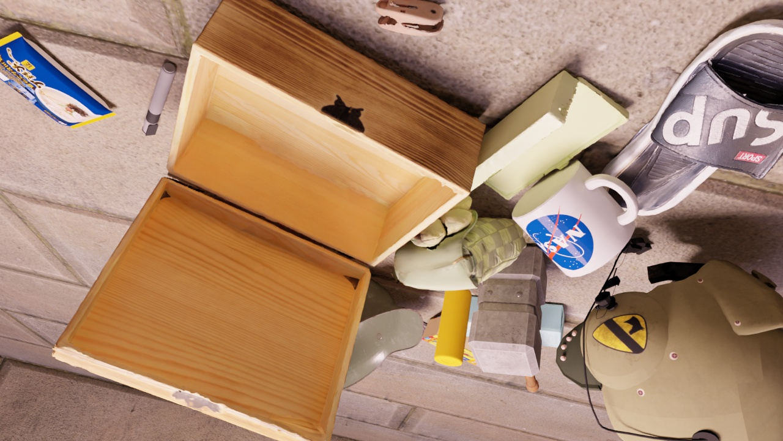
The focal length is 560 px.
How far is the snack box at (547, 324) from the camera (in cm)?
96.2
